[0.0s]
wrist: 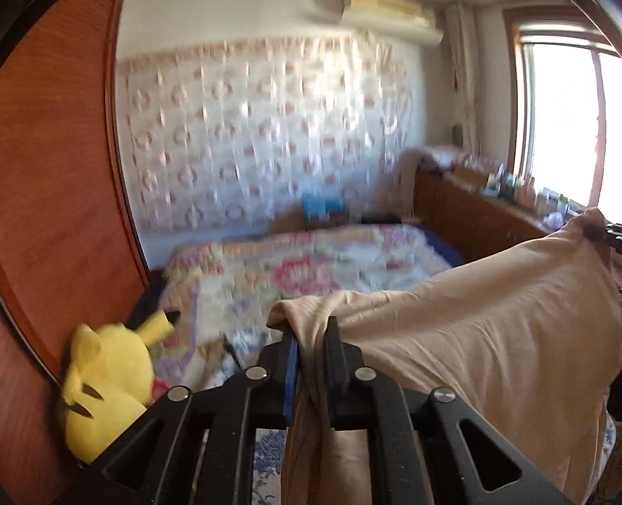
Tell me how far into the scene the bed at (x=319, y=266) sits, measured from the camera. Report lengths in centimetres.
108 cm

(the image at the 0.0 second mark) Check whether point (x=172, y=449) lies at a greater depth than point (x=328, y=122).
No

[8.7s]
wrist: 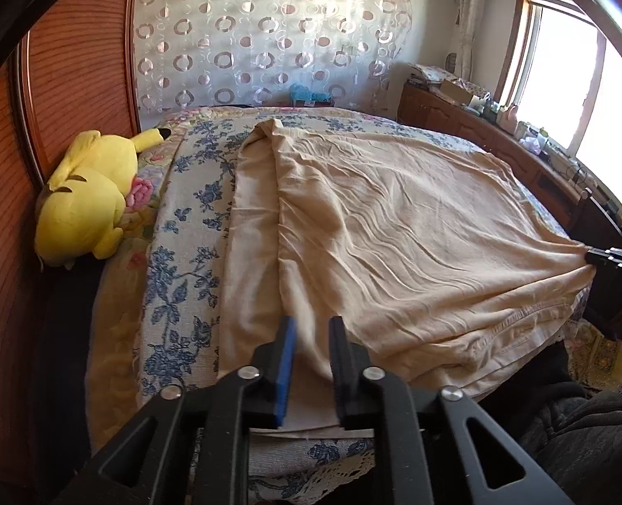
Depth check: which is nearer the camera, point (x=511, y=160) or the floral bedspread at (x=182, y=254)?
The floral bedspread at (x=182, y=254)

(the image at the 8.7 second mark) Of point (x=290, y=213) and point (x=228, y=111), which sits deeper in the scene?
Point (x=228, y=111)

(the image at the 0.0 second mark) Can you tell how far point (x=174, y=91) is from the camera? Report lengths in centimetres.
135 cm

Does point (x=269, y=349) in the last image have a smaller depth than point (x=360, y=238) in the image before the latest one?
Yes

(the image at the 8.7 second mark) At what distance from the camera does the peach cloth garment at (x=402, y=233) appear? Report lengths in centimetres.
20 cm

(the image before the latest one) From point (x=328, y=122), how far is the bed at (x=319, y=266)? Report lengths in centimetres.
122 cm

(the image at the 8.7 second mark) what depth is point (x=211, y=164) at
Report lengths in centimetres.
27 cm

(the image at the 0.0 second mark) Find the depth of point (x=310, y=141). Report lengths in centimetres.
177 cm

